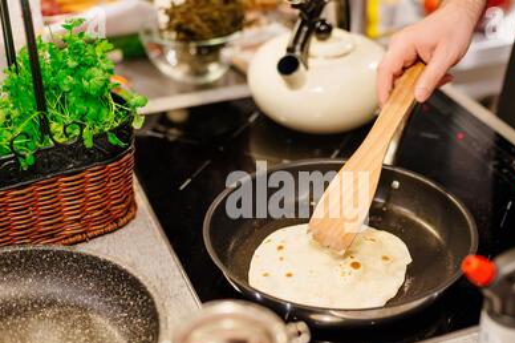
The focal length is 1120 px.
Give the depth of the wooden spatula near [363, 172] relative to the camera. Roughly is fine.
4 ft
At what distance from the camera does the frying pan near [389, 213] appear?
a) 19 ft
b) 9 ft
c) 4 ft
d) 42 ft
c
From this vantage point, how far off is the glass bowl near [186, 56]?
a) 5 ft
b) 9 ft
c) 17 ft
a
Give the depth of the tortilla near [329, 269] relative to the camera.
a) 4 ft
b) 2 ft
a
